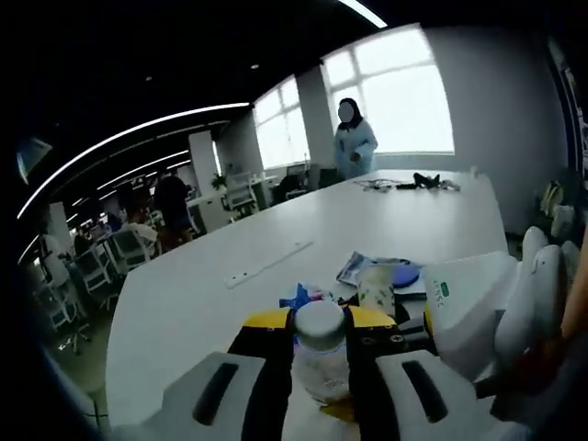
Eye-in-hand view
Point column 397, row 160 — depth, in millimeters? 2224mm.
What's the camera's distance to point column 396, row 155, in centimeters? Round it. 221cm.
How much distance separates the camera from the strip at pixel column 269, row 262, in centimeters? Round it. 55cm.
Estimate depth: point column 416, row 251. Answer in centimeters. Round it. 45cm.
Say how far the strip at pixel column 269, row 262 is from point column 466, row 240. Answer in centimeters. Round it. 58cm.
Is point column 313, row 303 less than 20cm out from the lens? Yep.
